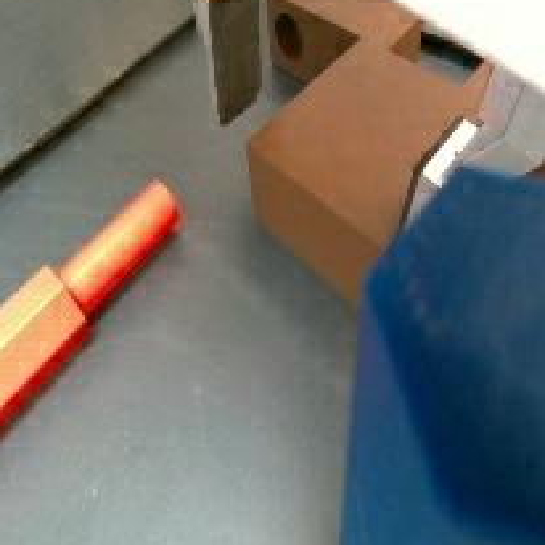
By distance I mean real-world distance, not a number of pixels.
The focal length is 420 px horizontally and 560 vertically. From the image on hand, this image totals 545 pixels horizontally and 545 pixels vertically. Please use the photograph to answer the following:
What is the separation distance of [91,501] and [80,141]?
0.139m

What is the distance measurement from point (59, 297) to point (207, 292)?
4.9 centimetres

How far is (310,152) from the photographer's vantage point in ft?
0.467

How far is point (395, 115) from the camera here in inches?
5.86

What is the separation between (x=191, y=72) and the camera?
0.758 feet

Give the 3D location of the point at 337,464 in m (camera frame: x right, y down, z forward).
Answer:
(0.019, 0.042, 0.121)

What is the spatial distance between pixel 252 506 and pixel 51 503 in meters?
0.059

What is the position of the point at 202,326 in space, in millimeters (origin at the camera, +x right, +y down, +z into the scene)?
(-25, 14, 149)

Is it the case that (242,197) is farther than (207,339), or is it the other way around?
(242,197)

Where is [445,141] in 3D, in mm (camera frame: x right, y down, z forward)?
(48, -27, 113)

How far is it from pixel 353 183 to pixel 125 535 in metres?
0.103

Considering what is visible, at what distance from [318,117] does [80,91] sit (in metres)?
0.133

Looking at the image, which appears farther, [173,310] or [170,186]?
[170,186]

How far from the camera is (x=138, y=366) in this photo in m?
0.143

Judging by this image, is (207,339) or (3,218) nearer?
(207,339)

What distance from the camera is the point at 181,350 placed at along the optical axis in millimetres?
145

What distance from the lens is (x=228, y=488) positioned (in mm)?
121

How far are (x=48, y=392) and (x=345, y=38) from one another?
15.9cm

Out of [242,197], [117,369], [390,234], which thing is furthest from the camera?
[242,197]

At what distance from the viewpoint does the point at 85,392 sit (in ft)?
0.460

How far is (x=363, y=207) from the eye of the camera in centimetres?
12.9

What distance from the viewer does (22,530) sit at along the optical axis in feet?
0.396

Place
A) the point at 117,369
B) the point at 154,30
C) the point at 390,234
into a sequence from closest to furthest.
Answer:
the point at 390,234 < the point at 117,369 < the point at 154,30
